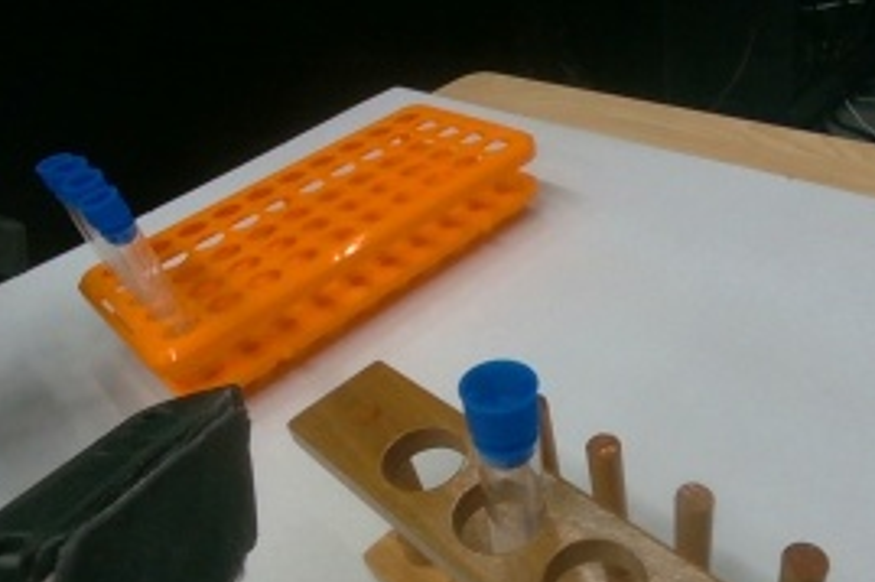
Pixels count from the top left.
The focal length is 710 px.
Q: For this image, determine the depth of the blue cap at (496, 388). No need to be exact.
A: 15 centimeters
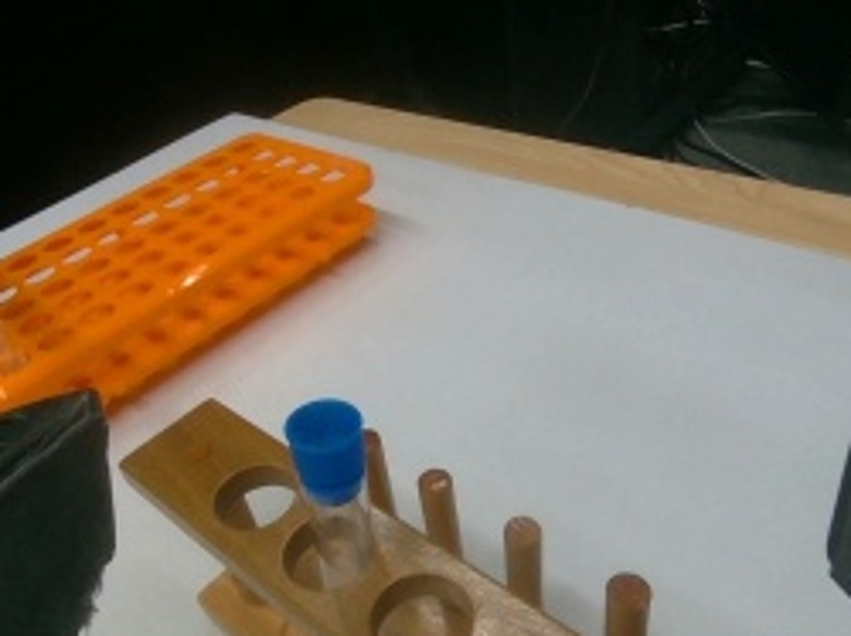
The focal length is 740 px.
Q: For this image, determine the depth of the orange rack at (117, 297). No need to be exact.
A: 37 centimeters
